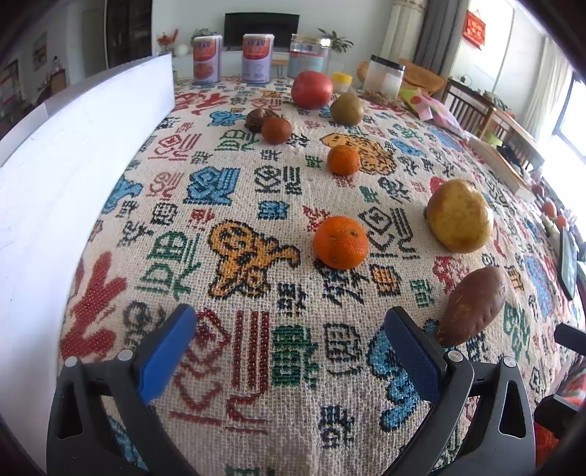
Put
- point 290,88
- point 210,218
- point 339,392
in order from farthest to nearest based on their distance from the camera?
point 290,88 → point 210,218 → point 339,392

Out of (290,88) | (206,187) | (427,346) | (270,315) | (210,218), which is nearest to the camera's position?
(427,346)

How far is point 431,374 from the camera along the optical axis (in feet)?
0.199

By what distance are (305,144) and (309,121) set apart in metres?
0.078

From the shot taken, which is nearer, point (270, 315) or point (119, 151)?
point (270, 315)

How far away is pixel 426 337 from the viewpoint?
0.077m

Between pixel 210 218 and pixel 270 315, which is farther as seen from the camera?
pixel 210 218

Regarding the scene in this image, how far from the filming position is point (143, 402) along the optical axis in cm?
4.4

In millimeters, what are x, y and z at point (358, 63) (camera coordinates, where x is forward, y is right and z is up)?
(2023, 836, 2171)

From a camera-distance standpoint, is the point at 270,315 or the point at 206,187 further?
the point at 206,187

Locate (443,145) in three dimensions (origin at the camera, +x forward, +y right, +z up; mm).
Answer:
(336, 299, 187)

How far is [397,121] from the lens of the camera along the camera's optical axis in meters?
0.365

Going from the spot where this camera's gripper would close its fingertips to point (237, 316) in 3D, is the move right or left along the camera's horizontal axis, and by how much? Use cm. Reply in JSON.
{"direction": "left", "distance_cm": 2.8}

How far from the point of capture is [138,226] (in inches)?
5.65

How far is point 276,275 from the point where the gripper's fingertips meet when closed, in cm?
1.7

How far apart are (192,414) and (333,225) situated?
130 mm

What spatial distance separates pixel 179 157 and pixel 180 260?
12.7 centimetres

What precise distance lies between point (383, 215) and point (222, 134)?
19.6 cm

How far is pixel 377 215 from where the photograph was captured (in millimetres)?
178

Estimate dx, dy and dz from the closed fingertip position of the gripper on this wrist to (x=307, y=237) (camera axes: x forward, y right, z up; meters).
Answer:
(0.024, 0.012, 0.038)

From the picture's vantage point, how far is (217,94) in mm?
337

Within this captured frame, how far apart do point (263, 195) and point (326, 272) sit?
3.15 inches

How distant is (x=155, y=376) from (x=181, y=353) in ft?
0.080

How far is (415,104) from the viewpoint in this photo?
40.2 cm

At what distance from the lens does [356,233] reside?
13.1cm

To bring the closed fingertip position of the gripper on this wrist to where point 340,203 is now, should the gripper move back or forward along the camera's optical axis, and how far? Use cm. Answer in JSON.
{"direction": "forward", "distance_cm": 5.0}

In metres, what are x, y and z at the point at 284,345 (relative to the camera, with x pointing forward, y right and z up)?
(0.109, -0.003, -0.054)
